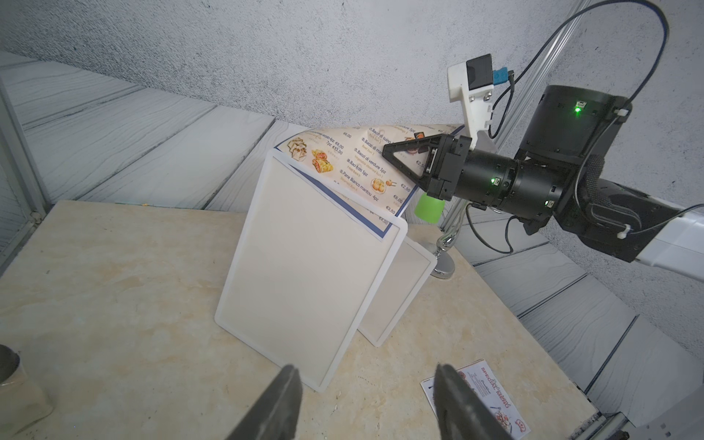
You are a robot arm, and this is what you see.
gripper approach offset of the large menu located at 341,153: 0.268 m
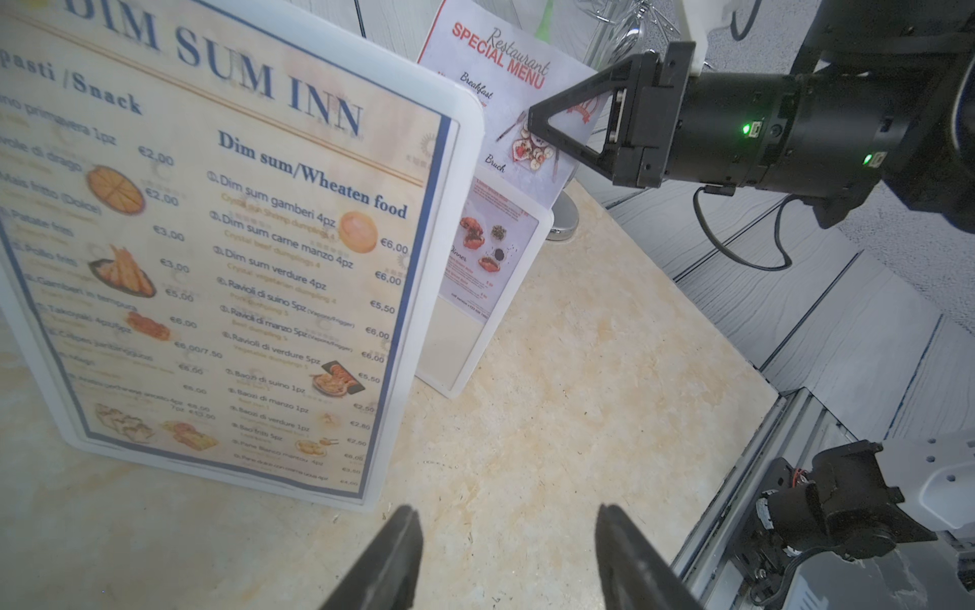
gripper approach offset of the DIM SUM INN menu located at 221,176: 0.100 m
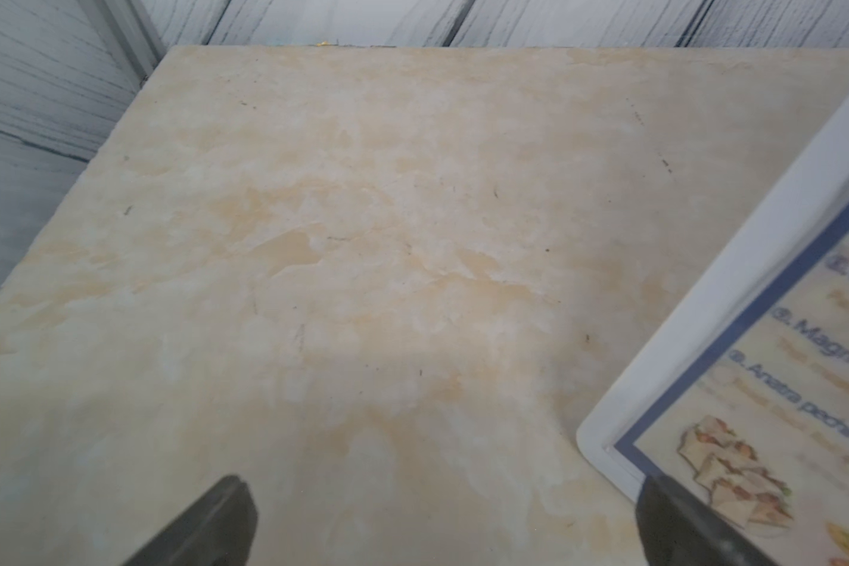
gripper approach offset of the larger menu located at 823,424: 0.012 m
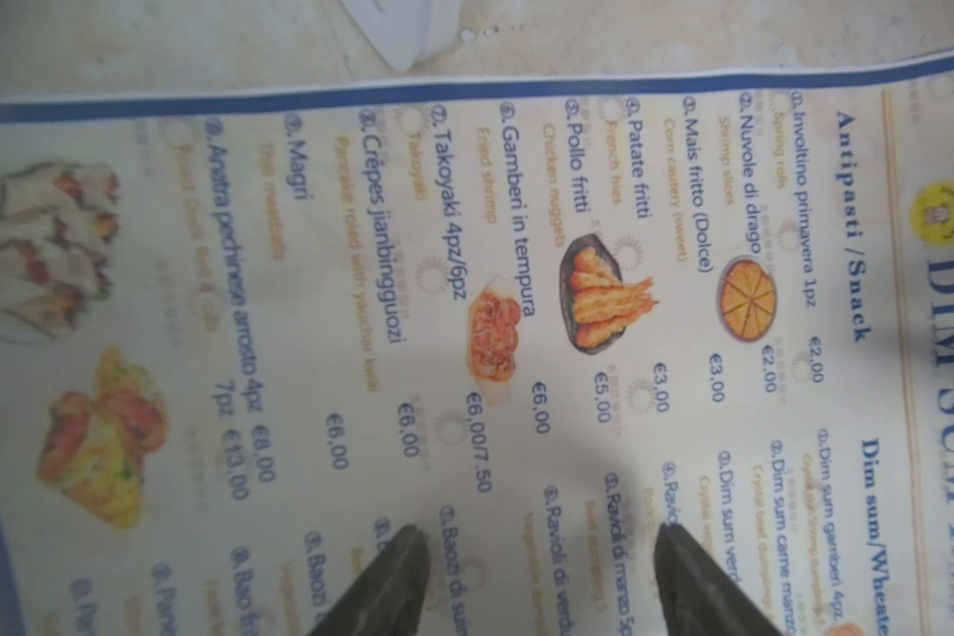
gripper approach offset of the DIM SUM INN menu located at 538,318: 0.021 m
